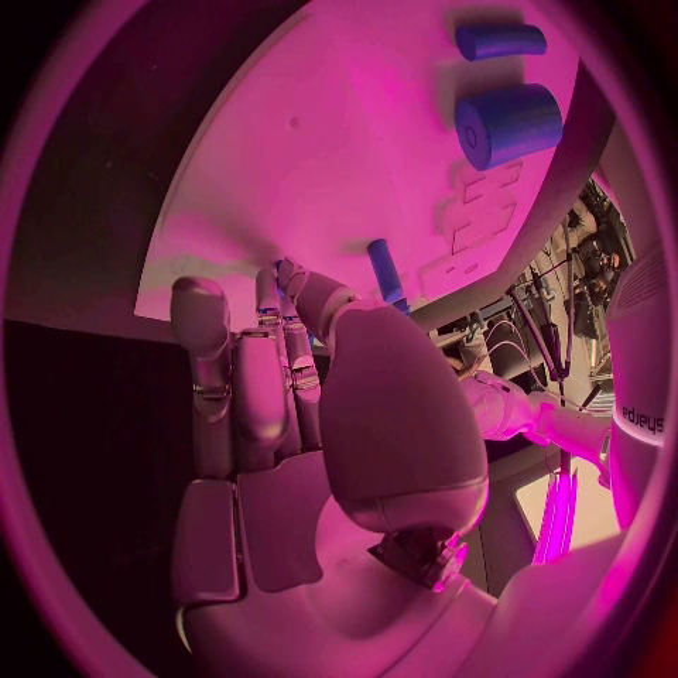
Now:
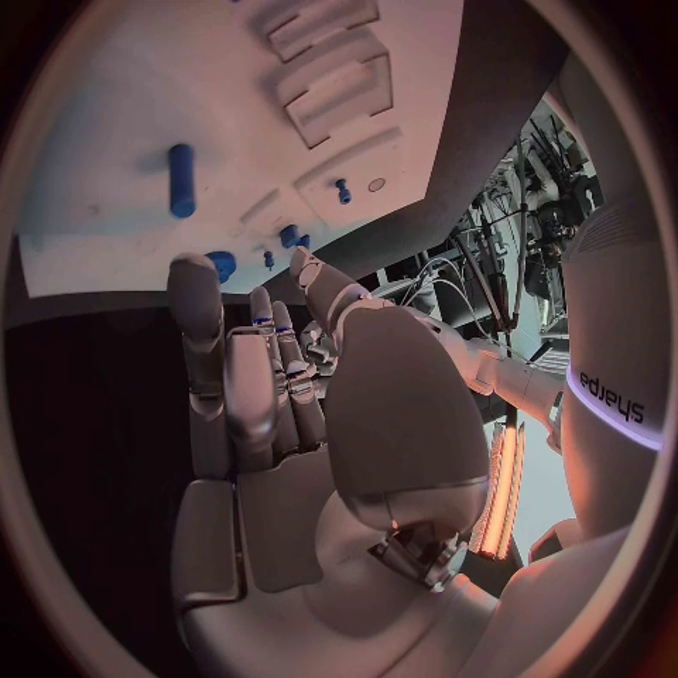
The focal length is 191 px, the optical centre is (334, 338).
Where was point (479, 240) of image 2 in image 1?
[530, 292]
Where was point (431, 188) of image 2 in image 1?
[502, 262]
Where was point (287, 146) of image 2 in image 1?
[429, 245]
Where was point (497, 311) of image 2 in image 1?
[551, 361]
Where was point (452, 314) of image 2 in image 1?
[504, 364]
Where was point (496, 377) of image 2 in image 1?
[551, 427]
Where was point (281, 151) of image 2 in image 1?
[424, 248]
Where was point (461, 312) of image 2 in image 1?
[513, 362]
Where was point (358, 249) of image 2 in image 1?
[433, 313]
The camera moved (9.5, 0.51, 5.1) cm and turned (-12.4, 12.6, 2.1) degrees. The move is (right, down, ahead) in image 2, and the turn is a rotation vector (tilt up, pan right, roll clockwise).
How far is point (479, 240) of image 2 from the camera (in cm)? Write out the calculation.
Same point in image 1: (530, 292)
Lens distortion: too large to triangulate
Depth ≈ 67.8 cm
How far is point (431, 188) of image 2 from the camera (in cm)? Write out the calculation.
Same point in image 1: (502, 262)
Lens distortion: too large to triangulate
Depth ≈ 24.8 cm
